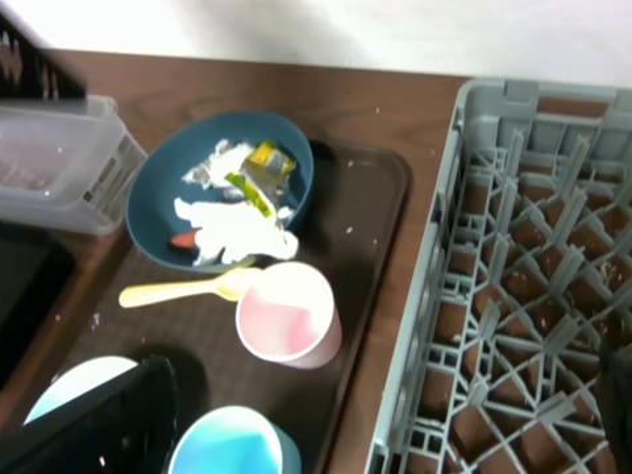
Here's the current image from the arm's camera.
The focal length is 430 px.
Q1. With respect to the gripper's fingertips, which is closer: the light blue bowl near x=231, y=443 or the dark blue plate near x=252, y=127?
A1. light blue bowl

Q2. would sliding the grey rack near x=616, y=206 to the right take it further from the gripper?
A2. yes

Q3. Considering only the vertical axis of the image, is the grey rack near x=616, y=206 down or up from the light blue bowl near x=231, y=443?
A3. up

